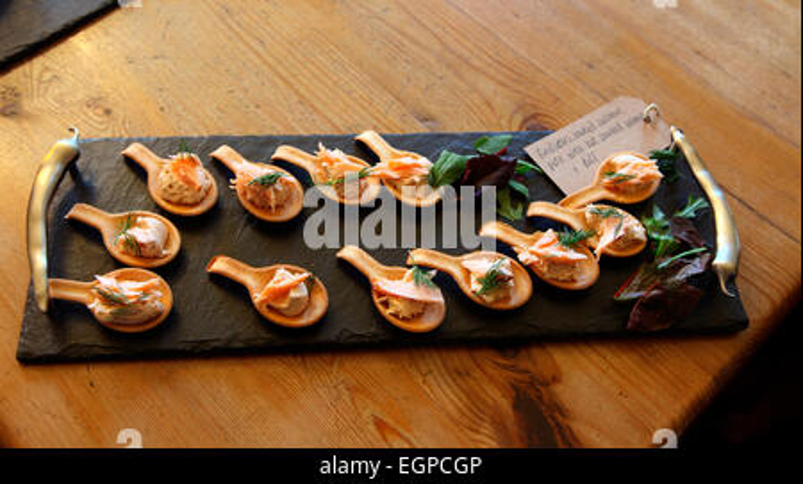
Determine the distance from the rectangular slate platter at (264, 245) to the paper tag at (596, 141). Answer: The segment joining the rectangular slate platter at (264, 245) and the paper tag at (596, 141) has a length of 308mm.
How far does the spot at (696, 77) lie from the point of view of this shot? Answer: The depth of the spot at (696, 77) is 801mm.
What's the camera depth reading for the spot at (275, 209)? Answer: The spot at (275, 209) has a depth from the camera of 666mm.
